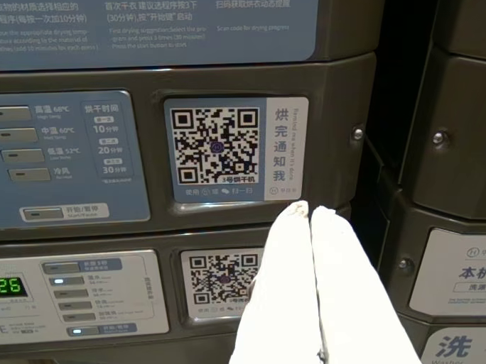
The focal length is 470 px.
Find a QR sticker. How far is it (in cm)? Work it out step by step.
Pixel: (214, 130)
Edge pixels: (173, 146), (260, 144)
Span in pixels = √((260 - 173)² + (146 - 144)²) = 87 px
Real span ≈ 6.3 cm
Depth = focal length × real span / span in pixels = 470 × 6.3 / 87 = 34.0 cm
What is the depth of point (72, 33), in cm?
27.6
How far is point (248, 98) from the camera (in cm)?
31.9
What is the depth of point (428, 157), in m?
0.385
